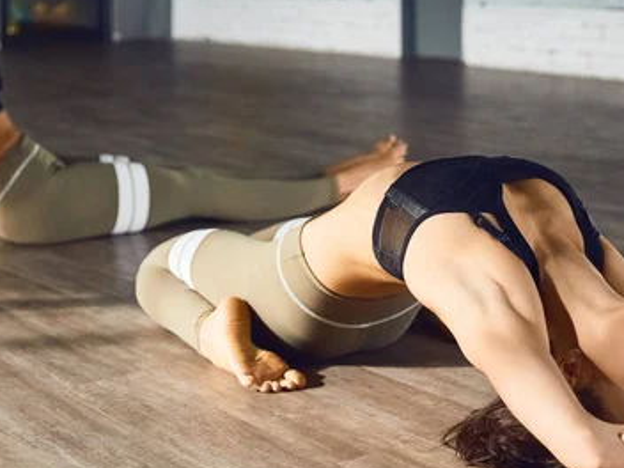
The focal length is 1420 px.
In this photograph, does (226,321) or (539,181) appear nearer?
(539,181)

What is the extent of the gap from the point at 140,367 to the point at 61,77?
580 cm

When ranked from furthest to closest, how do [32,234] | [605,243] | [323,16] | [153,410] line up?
[323,16], [32,234], [153,410], [605,243]

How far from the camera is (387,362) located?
9.10ft

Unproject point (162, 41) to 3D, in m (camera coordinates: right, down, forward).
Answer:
(-1.15, -1.48, 10.84)

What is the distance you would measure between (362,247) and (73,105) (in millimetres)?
4897

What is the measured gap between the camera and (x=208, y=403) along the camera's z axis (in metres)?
2.55

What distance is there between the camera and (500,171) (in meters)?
2.08

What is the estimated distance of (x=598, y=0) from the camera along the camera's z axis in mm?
8659

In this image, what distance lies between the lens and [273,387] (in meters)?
2.58

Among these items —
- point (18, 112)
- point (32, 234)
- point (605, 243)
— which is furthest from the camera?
point (18, 112)

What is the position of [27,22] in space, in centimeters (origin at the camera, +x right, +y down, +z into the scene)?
(-231, -172, 1143)

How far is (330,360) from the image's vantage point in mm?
2772

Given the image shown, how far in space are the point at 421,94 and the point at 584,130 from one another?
1438 mm

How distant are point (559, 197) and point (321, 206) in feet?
6.26

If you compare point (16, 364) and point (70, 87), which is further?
point (70, 87)

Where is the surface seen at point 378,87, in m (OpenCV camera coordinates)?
(0.36, -0.78, 7.57)

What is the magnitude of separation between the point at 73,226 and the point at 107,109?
3024 mm

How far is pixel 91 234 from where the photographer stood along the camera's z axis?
12.7 ft

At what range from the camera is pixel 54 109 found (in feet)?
22.4

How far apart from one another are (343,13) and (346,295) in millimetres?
7516

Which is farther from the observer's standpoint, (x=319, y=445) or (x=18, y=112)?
(x=18, y=112)

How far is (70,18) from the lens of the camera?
1148 centimetres
